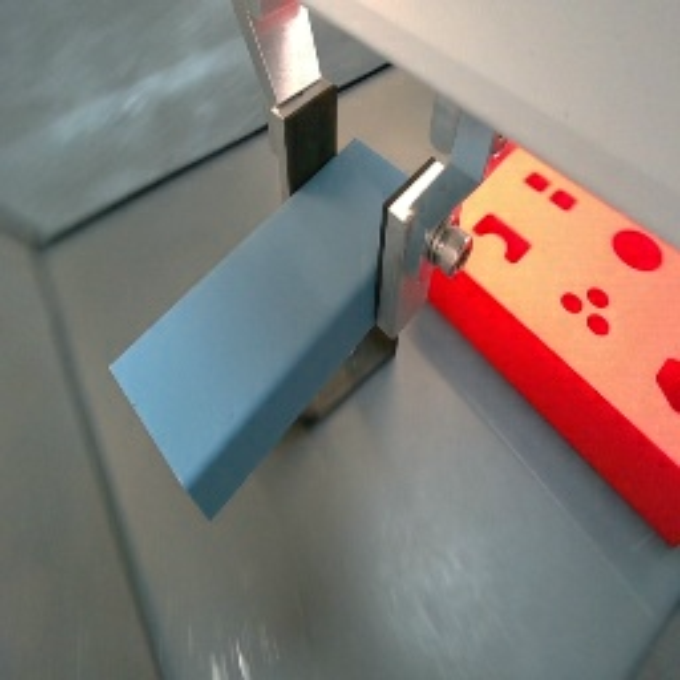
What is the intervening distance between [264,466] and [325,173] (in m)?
0.19

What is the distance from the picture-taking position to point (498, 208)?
344 millimetres

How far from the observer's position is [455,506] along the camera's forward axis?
280 mm

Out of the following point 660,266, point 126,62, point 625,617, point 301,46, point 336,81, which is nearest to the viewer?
point 301,46

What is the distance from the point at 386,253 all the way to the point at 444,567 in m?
0.20

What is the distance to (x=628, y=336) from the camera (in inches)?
10.96

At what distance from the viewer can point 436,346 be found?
1.125 feet

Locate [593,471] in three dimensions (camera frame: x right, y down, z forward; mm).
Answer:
(183, 69, 287)

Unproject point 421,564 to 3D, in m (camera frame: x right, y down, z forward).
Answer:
(0.057, 0.108, 0.264)

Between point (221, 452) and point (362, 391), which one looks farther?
point (362, 391)

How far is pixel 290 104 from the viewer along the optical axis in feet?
0.45

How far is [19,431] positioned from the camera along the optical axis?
27.6 cm

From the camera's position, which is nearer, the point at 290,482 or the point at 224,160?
the point at 290,482

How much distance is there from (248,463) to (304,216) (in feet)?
0.22

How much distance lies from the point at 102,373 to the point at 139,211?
0.16 meters

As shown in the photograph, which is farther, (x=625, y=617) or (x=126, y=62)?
(x=126, y=62)

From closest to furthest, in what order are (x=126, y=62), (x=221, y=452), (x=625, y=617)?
(x=221, y=452), (x=625, y=617), (x=126, y=62)

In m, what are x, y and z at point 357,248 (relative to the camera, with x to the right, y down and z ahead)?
(0.008, -0.023, 0.137)

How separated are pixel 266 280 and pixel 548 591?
235 millimetres

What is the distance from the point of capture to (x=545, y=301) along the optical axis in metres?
0.29

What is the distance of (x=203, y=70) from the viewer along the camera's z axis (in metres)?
0.47

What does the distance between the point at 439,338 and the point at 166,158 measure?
0.33m

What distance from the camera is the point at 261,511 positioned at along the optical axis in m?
0.28
